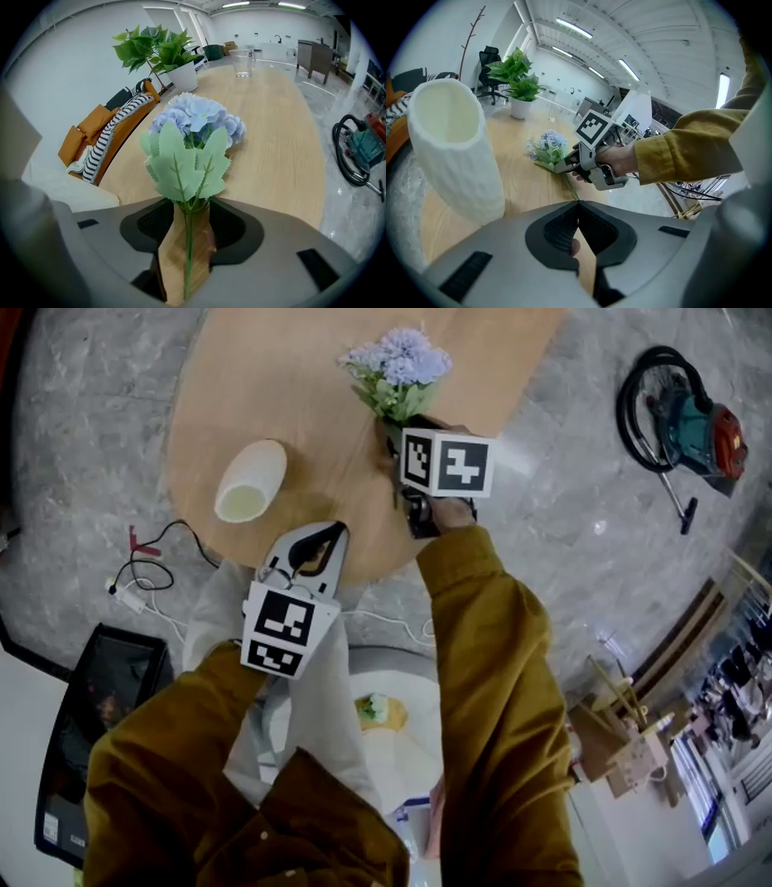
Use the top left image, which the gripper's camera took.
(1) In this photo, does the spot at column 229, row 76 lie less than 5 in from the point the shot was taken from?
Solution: No
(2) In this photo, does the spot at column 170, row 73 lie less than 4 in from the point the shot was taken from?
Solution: No
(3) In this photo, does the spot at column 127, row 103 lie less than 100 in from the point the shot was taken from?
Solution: Yes
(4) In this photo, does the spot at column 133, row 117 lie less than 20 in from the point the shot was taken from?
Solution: No
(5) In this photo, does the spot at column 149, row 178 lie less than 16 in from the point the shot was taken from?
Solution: Yes
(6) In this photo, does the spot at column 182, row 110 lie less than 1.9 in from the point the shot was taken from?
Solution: No
